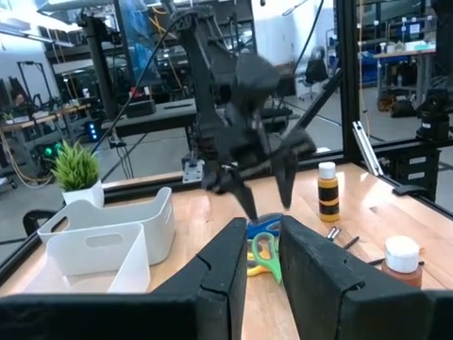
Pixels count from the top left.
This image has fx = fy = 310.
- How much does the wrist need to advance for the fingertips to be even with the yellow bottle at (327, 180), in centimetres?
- 37.3 centimetres
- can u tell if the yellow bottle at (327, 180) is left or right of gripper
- right
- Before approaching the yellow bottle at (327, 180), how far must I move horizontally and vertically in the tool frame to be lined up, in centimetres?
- right 14.5 centimetres, down 12.8 centimetres
